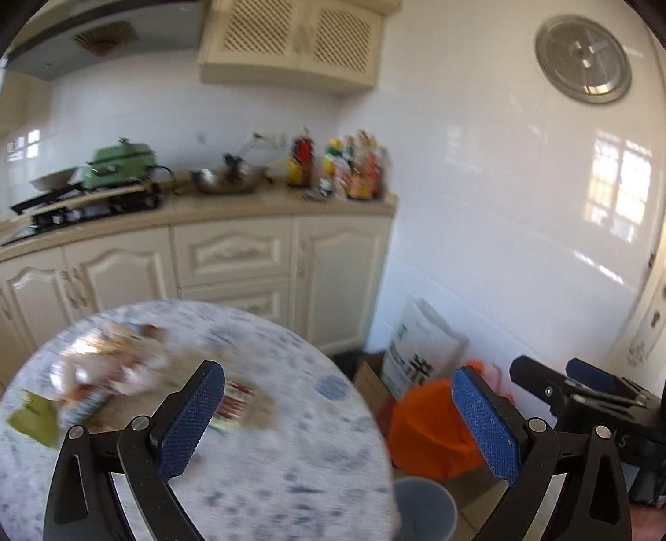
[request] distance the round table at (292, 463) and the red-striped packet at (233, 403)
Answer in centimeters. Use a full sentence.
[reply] Taking depth into account, the round table at (292, 463) and the red-striped packet at (233, 403) are 9.9 centimeters apart.
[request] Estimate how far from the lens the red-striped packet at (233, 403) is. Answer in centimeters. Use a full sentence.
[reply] In this image, the depth of the red-striped packet at (233, 403) is roughly 27.5 centimeters.
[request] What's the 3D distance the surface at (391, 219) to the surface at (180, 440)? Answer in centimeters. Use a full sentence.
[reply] The distance from the surface at (391, 219) to the surface at (180, 440) is 116.0 centimeters.
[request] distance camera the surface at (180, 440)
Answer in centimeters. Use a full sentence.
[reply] The distance from the camera to the surface at (180, 440) is 6.6 centimeters.
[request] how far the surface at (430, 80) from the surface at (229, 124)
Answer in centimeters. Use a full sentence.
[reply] The segment joining the surface at (430, 80) and the surface at (229, 124) has a length of 94.9 centimeters.
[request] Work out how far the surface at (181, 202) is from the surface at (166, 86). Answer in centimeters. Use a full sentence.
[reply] The actual distance between the surface at (181, 202) and the surface at (166, 86) is close to 73.7 centimeters.
